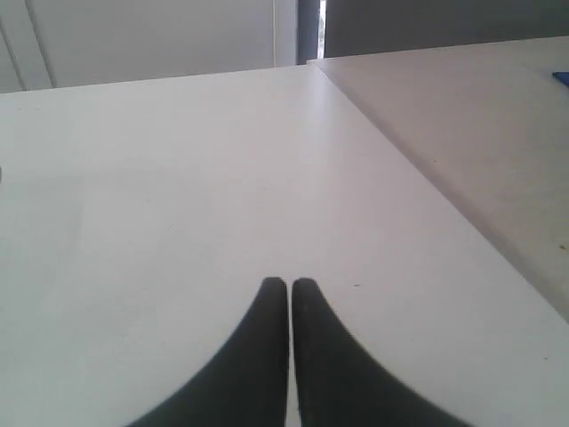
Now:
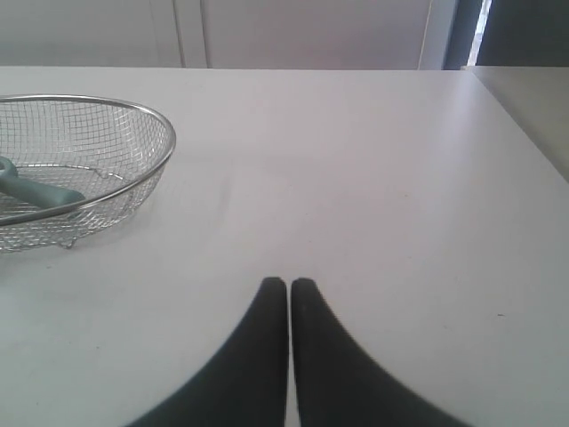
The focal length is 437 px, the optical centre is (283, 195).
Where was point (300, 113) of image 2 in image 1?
[153, 125]
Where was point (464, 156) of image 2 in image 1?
[316, 147]
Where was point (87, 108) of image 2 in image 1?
out of view
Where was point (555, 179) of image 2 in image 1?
[394, 157]
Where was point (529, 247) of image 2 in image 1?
[377, 224]
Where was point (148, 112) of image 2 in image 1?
out of view
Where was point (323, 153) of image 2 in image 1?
[181, 164]
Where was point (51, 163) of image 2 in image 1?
out of view
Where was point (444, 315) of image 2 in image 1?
hidden
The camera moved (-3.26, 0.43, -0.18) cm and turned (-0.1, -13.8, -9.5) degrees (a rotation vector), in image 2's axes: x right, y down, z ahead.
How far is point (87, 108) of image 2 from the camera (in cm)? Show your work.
Same point in image 1: out of view, so can't triangulate
Depth ~ 43.7 cm
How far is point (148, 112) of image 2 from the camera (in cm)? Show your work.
Same point in image 1: out of view, so can't triangulate
Depth ~ 40.7 cm
